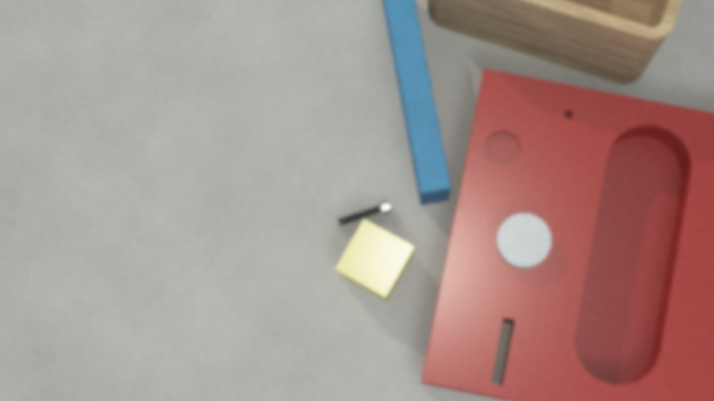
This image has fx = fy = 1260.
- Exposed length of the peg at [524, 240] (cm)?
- 1.1 cm
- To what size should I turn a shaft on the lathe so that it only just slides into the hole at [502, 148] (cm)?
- 2.2 cm
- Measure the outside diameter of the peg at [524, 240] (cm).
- 3.2 cm
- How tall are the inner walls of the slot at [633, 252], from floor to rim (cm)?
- 3.0 cm
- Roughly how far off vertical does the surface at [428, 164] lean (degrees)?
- 90 deg
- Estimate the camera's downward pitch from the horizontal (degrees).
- 80 deg
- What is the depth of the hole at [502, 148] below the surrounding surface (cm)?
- 0.4 cm
